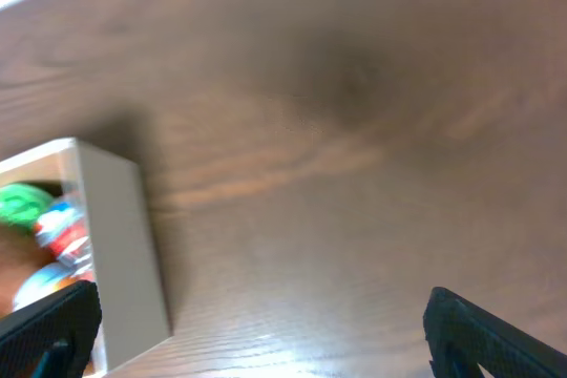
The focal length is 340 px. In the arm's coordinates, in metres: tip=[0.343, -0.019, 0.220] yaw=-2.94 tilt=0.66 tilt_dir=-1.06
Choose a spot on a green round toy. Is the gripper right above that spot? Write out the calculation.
Green round toy: at (19, 203)
Where the gripper would land: (315, 272)
Offset right in the picture ≈ -0.269 m
Offset up in the picture ≈ 0.062 m
Picture right, in the arm's axes = (cos(yaw), sin(yaw)) = (cos(-2.94), sin(-2.94)) = (-0.980, -0.200)
Picture up, in the arm's axes = (-sin(yaw), cos(yaw)) = (0.200, -0.980)
Move = offset right × picture right + offset up × picture up = -0.269 × (-0.980, -0.200) + 0.062 × (0.200, -0.980) = (0.276, -0.007) m
Target = tip + move = (0.343, -0.019) + (0.276, -0.007) = (0.619, -0.026) m
Distance to move = √(0.276² + (-0.007)²) = 0.276 m
Lined up (within 0.02 m)? 0.276 ≥ 0.02, so no
